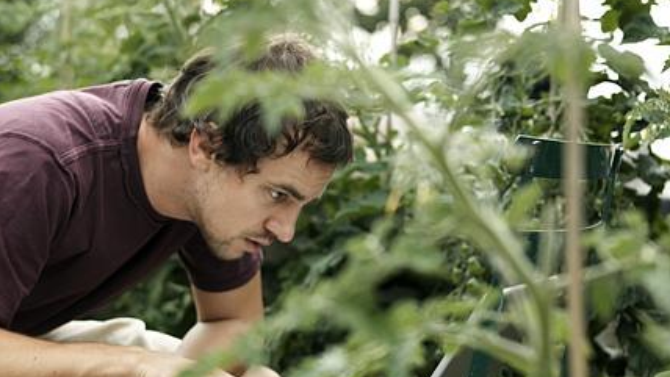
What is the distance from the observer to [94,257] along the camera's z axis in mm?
2124

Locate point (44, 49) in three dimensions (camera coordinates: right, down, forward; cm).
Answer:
(-80, -39, 355)

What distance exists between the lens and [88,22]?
12.3ft

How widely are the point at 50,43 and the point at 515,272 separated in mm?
2954

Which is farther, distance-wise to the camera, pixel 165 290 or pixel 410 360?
pixel 165 290

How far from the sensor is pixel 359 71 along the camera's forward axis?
85 centimetres

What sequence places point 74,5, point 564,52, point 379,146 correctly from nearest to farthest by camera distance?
point 564,52, point 379,146, point 74,5

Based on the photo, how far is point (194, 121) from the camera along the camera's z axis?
2018 millimetres

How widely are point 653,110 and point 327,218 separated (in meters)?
1.13

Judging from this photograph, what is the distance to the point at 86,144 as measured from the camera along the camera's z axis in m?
2.03

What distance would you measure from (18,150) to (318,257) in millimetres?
1088

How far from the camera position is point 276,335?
87cm

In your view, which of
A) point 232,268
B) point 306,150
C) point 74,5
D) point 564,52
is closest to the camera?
point 564,52

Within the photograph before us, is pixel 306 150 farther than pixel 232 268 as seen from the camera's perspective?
No

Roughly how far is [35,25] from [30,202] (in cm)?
217

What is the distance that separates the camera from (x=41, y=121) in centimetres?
199

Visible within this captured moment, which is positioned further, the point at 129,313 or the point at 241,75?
the point at 129,313

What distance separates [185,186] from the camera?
2.11m

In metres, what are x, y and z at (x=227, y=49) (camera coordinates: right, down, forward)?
(-0.07, -0.09, 0.79)

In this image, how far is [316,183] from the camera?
203cm

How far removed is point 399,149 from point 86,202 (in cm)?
81

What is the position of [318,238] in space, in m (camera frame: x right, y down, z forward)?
(-0.04, 0.11, 2.94)

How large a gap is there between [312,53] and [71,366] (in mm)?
655
